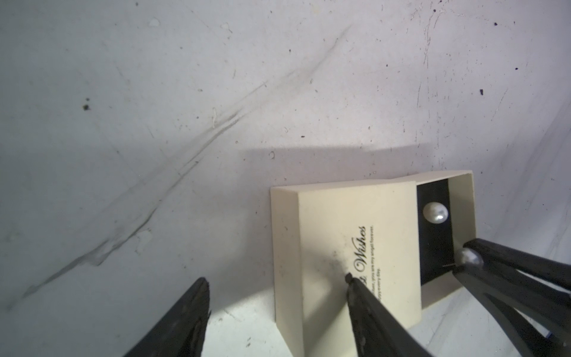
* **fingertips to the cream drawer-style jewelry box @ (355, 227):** 4.6 centimetres
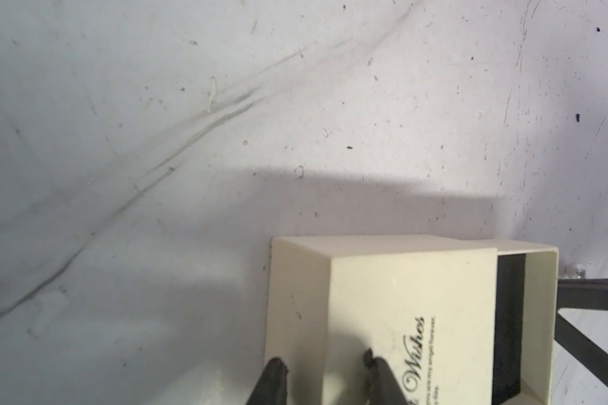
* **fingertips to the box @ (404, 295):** 3.0 centimetres
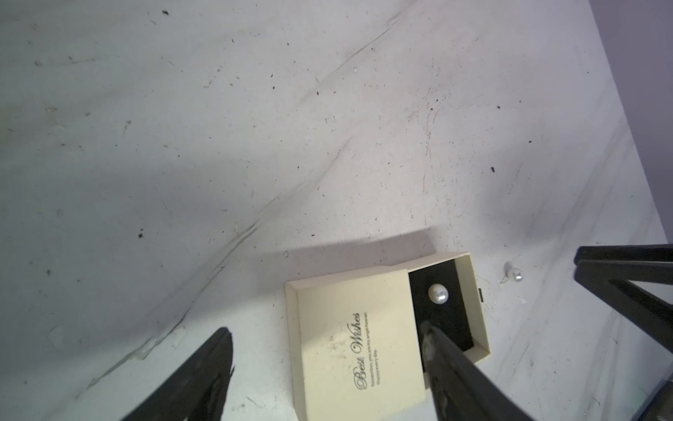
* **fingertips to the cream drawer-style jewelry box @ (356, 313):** 5.4 centimetres
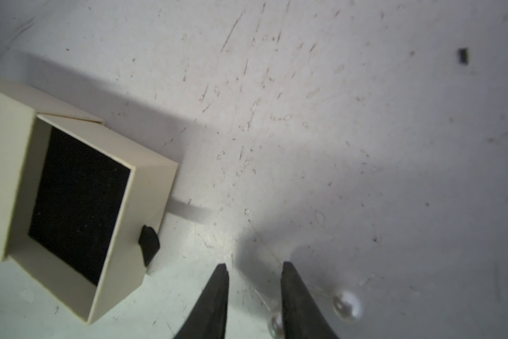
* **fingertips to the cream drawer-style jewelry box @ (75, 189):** 10.6 centimetres
